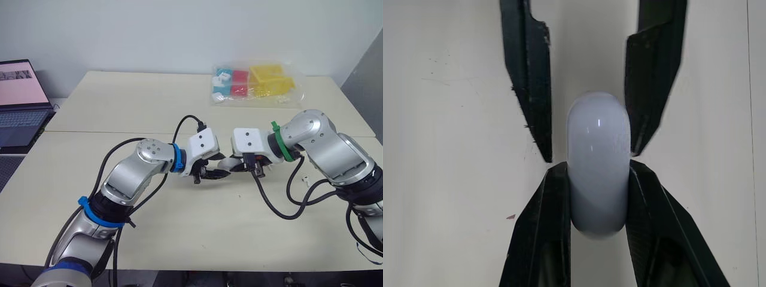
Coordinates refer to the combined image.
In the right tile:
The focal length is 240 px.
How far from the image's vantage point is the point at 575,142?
7.4 centimetres

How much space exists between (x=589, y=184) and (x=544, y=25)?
55mm

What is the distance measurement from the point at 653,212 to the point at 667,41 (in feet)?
0.20

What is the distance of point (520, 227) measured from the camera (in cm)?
6.5

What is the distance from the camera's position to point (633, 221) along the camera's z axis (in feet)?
0.24

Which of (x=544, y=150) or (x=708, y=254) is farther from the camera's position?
(x=544, y=150)

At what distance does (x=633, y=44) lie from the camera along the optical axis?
0.302 feet

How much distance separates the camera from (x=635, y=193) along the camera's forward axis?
0.07 metres

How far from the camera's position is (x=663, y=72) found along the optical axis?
0.09 metres

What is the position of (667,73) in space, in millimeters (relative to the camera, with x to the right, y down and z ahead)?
(34, -26, 87)

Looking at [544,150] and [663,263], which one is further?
[544,150]

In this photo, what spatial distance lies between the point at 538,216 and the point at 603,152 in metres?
0.03

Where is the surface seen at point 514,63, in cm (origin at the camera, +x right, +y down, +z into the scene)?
(-2.0, -2.7, 7.7)

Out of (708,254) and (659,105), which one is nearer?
(708,254)

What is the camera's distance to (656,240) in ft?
0.20

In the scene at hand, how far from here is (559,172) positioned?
78 mm

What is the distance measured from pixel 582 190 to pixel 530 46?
0.162ft

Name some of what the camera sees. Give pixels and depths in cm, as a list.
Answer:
- earbud case [598, 144]: 7.2 cm
